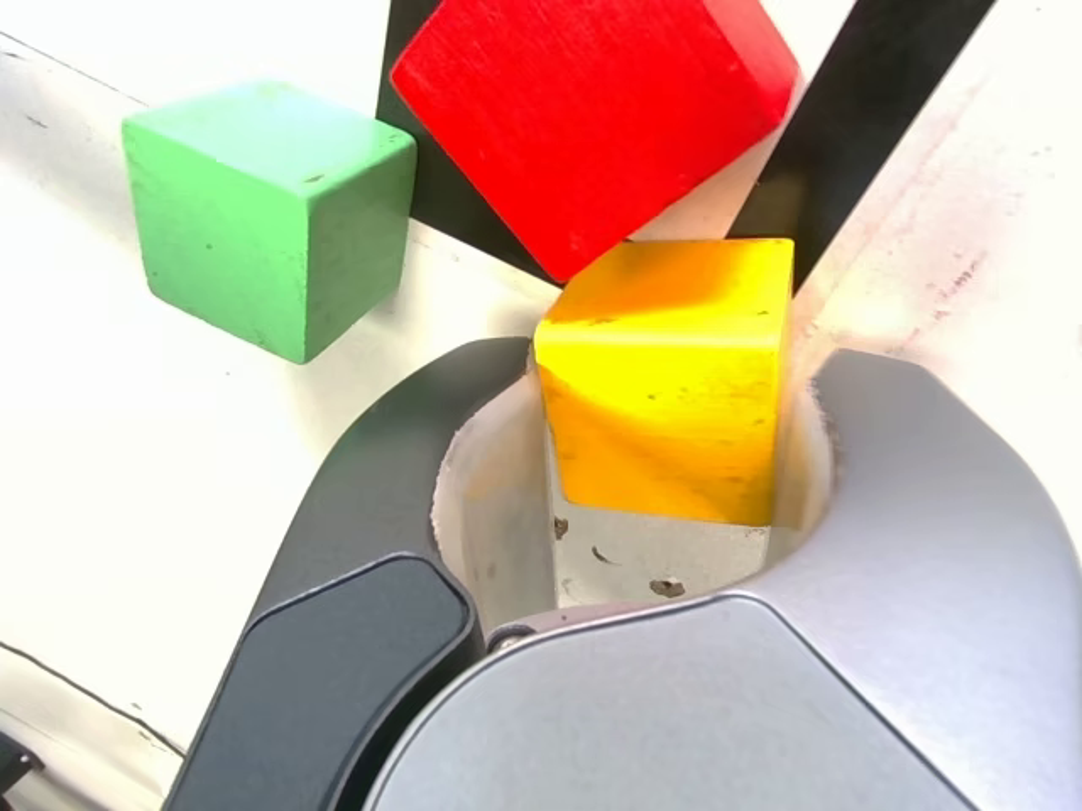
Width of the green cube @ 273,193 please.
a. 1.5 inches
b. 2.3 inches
b.
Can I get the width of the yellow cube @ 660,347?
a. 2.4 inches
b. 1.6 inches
b.
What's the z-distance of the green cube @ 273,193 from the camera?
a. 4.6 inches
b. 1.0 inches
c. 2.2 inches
a.
